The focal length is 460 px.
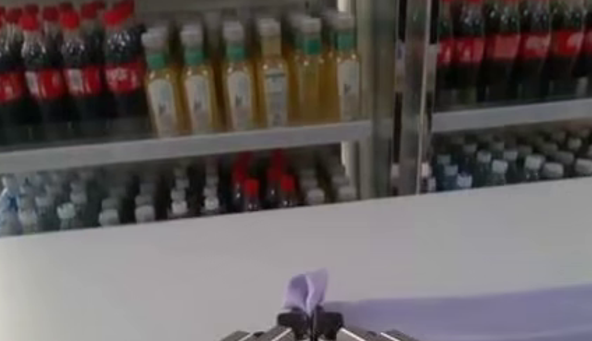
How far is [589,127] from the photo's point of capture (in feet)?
4.175

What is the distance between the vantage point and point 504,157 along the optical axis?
3.604 ft

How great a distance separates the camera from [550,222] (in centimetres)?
36.6

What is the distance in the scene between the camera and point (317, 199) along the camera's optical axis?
98.4cm

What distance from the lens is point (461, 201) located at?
40.7 centimetres

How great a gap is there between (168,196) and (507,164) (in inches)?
30.14

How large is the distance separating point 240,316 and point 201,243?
96 millimetres

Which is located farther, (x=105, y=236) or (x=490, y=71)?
(x=490, y=71)

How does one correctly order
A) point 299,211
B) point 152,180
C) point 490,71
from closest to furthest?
point 299,211
point 490,71
point 152,180

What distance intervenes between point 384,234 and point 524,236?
4.06 inches

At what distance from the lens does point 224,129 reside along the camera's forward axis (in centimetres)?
91.8

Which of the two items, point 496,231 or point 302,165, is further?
point 302,165

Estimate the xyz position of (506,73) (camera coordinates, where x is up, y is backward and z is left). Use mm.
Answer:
(198, -981, -433)

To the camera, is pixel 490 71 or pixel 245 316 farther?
pixel 490 71

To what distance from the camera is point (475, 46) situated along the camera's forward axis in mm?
949

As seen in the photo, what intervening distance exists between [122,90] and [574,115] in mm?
929

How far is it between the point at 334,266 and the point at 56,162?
72.5 centimetres

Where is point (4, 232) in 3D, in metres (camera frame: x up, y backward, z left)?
(-0.128, -0.921, 0.603)

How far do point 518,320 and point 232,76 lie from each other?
713 mm

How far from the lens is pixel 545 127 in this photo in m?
1.292

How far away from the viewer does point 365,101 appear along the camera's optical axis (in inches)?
36.84

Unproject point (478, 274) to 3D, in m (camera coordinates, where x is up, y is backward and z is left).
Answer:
(-0.070, -0.306, -0.121)

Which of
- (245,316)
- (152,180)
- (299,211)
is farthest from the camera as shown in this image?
(152,180)
